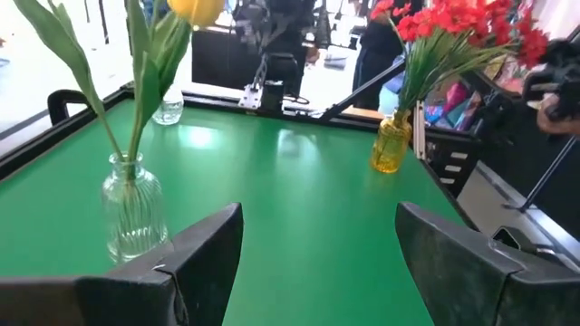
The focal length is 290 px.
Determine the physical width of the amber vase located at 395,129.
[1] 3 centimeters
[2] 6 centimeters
2
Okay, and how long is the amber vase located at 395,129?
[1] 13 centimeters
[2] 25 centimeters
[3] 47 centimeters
1
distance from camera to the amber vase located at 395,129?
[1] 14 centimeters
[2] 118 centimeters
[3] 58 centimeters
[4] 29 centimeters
3
